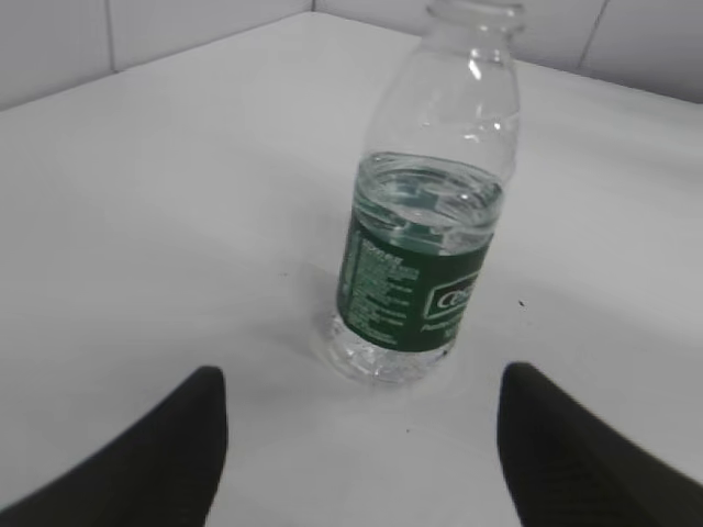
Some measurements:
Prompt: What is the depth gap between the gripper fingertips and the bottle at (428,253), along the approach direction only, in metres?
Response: 0.086

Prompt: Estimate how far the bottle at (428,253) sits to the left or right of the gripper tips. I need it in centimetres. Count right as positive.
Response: 2.5

